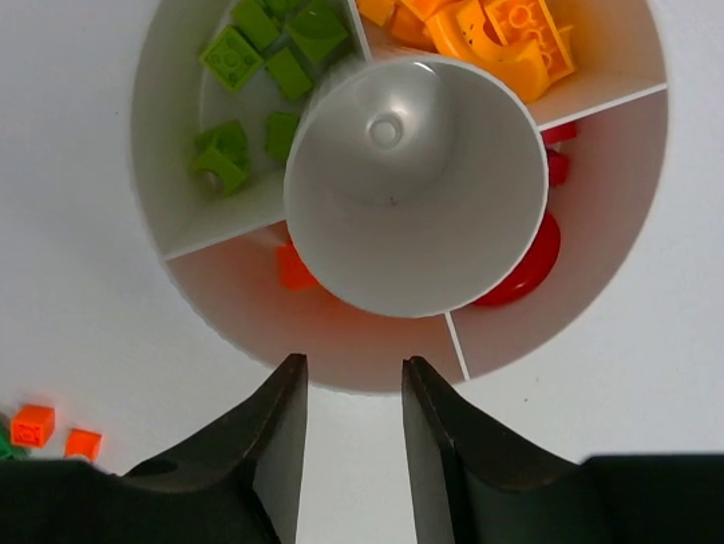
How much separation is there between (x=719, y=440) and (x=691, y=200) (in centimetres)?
16.4

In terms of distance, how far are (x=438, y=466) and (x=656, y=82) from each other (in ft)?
0.380

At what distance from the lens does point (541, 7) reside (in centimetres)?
16.0

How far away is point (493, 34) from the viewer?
0.167m

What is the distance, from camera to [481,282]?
0.439ft

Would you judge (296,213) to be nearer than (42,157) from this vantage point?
Yes

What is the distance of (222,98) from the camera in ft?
0.646

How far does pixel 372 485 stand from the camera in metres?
0.318

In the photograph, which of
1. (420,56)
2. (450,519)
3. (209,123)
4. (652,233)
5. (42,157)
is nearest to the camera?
(450,519)

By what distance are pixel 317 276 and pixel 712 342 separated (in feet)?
0.848

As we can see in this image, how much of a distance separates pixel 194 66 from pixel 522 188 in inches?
4.65

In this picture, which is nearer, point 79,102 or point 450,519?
point 450,519

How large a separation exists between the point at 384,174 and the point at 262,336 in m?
0.076

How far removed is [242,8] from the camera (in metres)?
0.177

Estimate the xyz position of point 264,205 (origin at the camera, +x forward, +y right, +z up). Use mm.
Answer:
(162, -30, 20)

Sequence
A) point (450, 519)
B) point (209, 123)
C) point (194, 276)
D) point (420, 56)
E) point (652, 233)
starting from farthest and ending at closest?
point (652, 233) → point (209, 123) → point (194, 276) → point (420, 56) → point (450, 519)

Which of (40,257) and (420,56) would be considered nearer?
(420,56)

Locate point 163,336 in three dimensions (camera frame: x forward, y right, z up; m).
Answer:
(0.267, -0.101, -0.033)

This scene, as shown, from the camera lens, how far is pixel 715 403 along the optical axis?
30.2cm

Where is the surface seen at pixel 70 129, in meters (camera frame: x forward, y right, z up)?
(0.223, -0.124, 0.060)

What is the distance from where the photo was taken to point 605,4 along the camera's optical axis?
0.471 feet

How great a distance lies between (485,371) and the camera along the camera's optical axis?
17.3 centimetres
